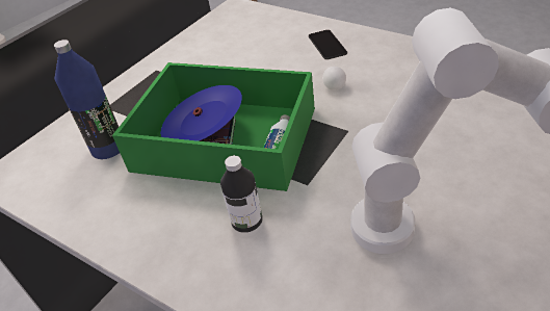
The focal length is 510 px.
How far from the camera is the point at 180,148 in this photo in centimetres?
114.5

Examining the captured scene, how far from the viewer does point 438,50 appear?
2.362 feet

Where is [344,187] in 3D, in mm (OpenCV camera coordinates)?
(158, 72, 1140)

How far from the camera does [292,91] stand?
1.318 meters

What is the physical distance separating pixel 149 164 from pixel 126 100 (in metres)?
0.346

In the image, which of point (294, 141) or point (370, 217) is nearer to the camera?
point (370, 217)

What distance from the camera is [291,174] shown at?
1.176 meters

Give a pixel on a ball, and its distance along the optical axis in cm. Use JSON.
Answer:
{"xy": [334, 78], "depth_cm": 135.8}

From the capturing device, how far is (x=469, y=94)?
2.473ft

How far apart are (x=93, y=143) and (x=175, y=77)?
0.281m

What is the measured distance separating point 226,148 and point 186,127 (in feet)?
0.727

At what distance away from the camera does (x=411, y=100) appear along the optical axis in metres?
0.797

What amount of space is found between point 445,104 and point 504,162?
17.37 inches

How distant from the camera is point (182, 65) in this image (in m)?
1.363

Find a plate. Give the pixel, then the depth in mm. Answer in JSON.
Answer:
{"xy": [209, 120], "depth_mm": 1266}

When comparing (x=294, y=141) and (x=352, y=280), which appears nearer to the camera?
(x=352, y=280)

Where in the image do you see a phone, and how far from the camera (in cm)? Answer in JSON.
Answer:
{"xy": [328, 44], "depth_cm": 157.0}

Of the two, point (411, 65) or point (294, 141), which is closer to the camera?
point (294, 141)

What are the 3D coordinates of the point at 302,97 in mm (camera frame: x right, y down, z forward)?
(65, -139, 1200)

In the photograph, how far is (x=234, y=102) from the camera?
4.142ft

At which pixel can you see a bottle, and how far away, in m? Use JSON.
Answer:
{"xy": [240, 196], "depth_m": 1.006}
